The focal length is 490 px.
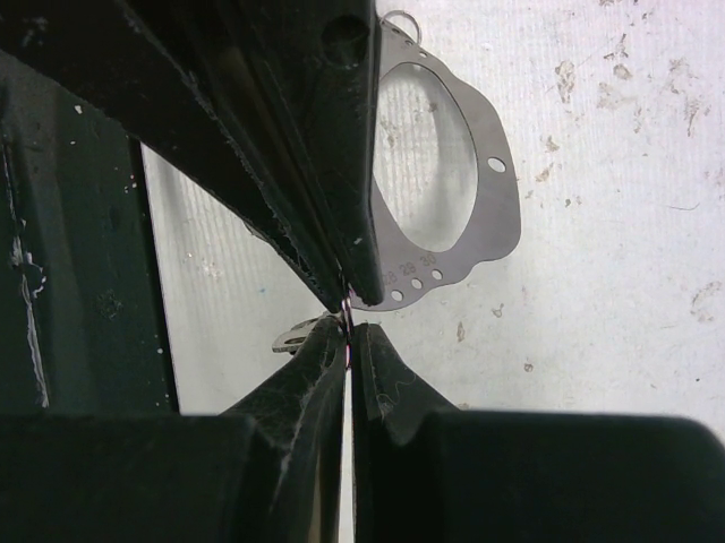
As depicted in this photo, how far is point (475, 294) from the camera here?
0.892 feet

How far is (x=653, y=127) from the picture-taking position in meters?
0.272

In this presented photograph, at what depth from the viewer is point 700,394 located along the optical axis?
0.290 meters

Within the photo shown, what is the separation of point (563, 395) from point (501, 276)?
79 millimetres

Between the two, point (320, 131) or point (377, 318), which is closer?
point (320, 131)

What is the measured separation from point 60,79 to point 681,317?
12.53 inches

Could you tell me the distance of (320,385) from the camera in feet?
0.309

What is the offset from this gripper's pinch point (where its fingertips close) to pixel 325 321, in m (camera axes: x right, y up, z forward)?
(-0.006, 0.004, -0.010)

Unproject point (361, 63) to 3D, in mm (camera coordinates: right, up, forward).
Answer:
(0, 34, 79)

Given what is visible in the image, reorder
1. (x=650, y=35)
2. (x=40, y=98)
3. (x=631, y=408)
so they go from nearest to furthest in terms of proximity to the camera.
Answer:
(x=40, y=98) → (x=650, y=35) → (x=631, y=408)

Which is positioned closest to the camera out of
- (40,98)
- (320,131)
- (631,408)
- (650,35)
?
(320,131)

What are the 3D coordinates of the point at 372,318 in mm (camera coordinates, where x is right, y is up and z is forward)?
(5, -25, 267)

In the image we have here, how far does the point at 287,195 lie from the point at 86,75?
0.040m

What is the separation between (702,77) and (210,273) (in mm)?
291

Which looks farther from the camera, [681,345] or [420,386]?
[681,345]

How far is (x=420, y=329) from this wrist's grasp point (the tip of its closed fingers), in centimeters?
12.7

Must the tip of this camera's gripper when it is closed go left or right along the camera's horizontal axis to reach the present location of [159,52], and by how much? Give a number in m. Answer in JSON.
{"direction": "left", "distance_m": 0.025}

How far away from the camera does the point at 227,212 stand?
0.839ft

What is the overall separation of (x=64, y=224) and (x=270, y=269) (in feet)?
0.351

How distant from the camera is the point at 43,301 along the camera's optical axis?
0.250 metres

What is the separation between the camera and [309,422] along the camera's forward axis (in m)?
0.075

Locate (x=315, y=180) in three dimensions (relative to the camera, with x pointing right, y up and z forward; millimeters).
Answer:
(-9, 18, 97)

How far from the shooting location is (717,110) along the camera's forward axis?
27.4cm

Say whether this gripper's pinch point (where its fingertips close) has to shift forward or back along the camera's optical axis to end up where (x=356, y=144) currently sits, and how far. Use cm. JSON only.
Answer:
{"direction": "back", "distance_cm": 5.7}

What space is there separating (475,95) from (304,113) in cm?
19.8

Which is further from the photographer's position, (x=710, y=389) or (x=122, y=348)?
(x=710, y=389)

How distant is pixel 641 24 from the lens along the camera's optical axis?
266 millimetres
